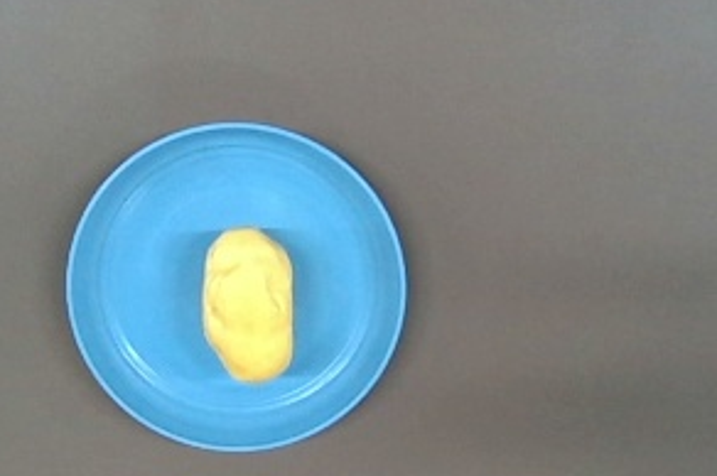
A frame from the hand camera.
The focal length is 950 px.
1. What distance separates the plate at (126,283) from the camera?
57.1 centimetres
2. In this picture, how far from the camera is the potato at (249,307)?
52.6 centimetres
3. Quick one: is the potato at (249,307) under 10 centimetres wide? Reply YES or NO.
YES
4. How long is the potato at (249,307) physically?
8.6 centimetres
